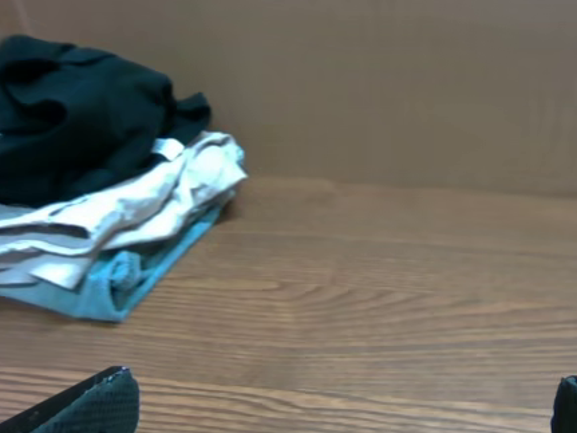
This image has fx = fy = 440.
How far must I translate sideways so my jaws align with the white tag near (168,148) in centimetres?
18.0 cm to the left

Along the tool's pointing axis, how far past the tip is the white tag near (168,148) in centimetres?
35.6 cm

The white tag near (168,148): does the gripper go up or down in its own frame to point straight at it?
down

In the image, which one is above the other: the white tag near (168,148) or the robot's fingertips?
the white tag near (168,148)

